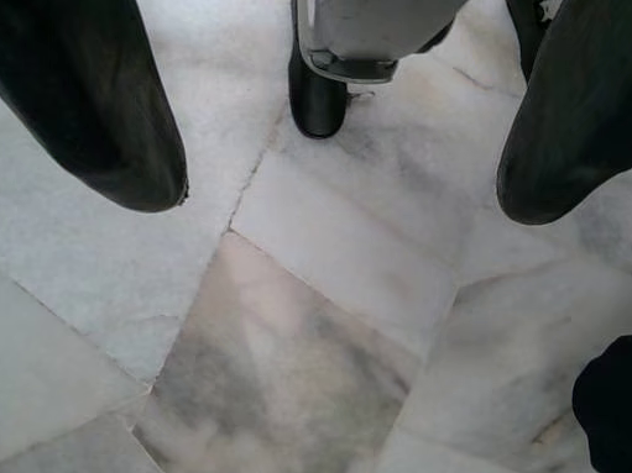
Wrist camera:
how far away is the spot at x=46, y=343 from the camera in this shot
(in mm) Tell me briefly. 614 millimeters.
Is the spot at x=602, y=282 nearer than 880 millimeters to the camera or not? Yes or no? Yes
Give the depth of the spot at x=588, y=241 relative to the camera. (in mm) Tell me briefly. Looks like 649 millimeters.
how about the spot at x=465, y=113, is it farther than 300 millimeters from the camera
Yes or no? Yes
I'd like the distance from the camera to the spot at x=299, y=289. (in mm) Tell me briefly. The camera is 627 millimeters from the spot at x=299, y=289.
